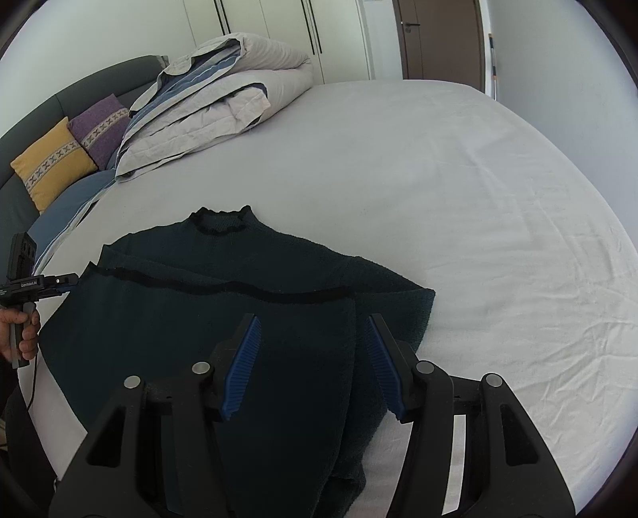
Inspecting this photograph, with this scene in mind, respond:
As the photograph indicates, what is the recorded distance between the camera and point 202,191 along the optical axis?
426mm

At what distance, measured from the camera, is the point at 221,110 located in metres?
0.58

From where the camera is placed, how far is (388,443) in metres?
0.12

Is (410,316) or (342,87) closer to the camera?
(410,316)

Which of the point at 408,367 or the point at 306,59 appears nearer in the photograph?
the point at 408,367

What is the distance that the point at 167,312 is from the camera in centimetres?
21.6

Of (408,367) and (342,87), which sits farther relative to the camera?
(342,87)

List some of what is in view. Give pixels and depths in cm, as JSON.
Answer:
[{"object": "dark sweater", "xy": [223, 303], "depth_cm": 21.2}, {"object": "smooth pale sheet", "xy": [459, 191], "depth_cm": 27.6}]

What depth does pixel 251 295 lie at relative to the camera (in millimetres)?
214

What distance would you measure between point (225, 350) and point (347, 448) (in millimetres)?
104

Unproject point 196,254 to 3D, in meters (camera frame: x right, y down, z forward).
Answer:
(-0.147, -0.004, 0.289)

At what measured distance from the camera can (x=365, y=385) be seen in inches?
5.61

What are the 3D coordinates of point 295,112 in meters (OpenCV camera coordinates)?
(-0.055, -0.467, 0.699)

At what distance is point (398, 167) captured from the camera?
0.34 metres

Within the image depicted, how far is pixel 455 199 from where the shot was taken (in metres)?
0.27

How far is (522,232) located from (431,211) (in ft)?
0.39

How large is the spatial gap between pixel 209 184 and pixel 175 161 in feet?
1.07

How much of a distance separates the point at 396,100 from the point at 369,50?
1514mm
